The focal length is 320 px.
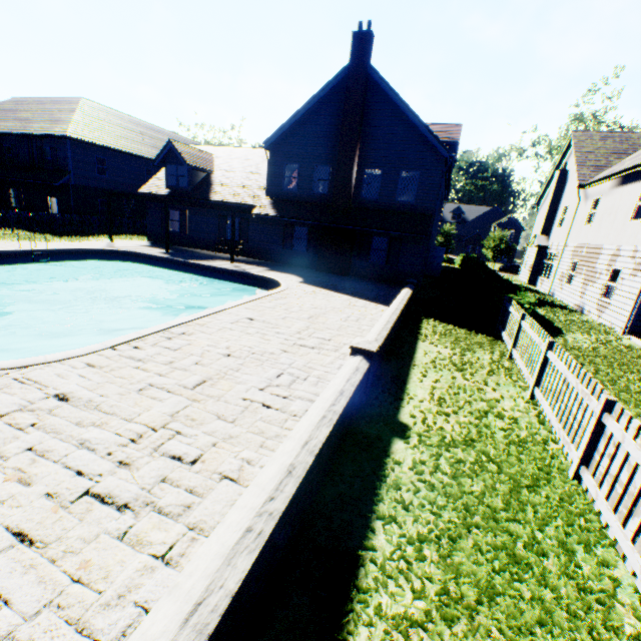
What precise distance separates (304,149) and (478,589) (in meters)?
20.4

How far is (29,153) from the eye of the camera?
2680 centimetres

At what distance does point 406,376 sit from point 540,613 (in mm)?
4451

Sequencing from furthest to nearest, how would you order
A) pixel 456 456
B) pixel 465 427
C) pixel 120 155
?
pixel 120 155
pixel 465 427
pixel 456 456

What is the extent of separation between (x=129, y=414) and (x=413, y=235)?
15.3 metres

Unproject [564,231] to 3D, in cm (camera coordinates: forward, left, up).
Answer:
(2169, -1650, 600)

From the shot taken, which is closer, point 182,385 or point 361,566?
point 361,566

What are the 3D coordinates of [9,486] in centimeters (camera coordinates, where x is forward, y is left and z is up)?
(322, 313, -167)

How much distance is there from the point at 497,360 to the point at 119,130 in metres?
38.0

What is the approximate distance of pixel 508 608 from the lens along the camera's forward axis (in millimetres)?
2709

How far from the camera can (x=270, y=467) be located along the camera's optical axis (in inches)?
110

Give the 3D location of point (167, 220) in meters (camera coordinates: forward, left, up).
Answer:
(19.62, 9.35, 6.10)

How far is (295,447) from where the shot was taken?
3025 mm

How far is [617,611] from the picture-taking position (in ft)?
9.13

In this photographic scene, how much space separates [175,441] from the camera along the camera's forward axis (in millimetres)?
4113

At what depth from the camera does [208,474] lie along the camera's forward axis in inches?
144

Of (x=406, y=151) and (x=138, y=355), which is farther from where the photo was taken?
(x=406, y=151)

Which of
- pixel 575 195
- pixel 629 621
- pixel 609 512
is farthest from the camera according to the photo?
pixel 575 195

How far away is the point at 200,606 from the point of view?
174cm

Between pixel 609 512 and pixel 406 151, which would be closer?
pixel 609 512

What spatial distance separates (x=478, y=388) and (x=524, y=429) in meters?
1.31

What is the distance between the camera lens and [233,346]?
725 centimetres

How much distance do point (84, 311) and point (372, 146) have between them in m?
16.9
